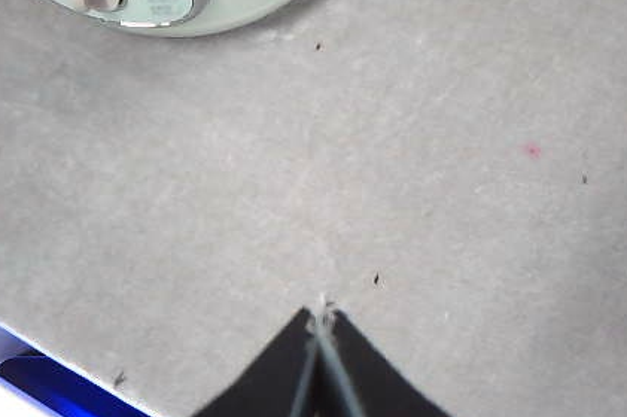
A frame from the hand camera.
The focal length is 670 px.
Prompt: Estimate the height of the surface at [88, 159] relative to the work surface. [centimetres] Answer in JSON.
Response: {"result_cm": 0.0}

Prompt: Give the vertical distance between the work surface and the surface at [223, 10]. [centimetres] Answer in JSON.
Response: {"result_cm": 4.6}

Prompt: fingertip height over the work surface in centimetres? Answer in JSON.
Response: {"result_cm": 27.0}

